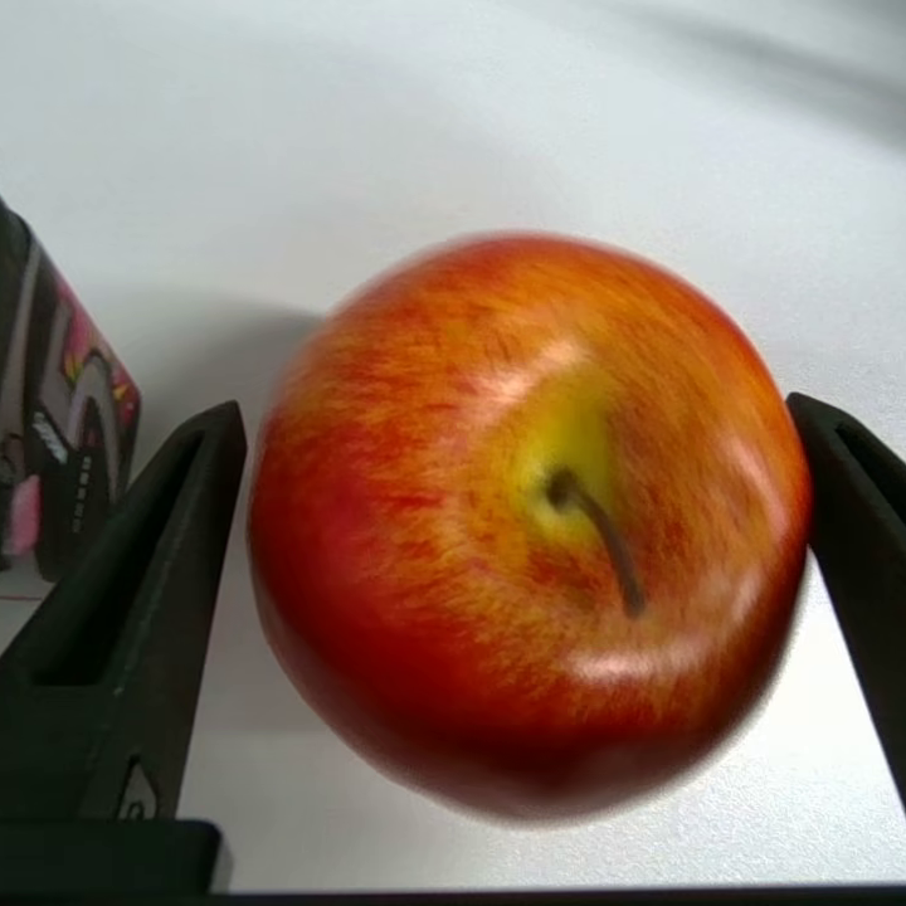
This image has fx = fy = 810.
**For my lab report, what is the width of the red apple in inches?**
About 2.5 in

